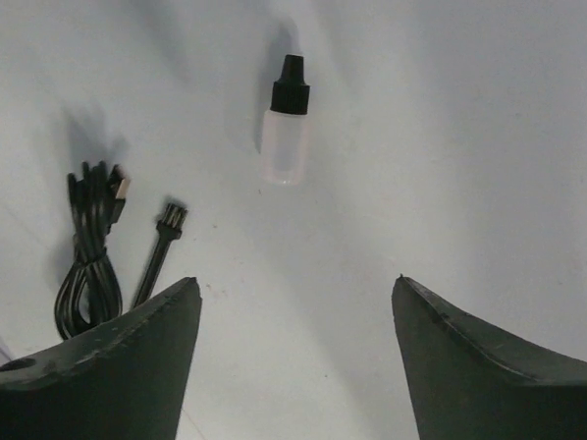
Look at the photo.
Input: How long does the small white bottle located at (x=284, y=146) measure from end to end? (in cm)
Output: 5.7
Input: Along its longest axis, how long is the black cap located at (x=290, y=92)? (in cm)
Output: 2.3
Input: is the small white bottle located at (x=284, y=146) thinner than 3 cm across
(yes/no)
Output: yes
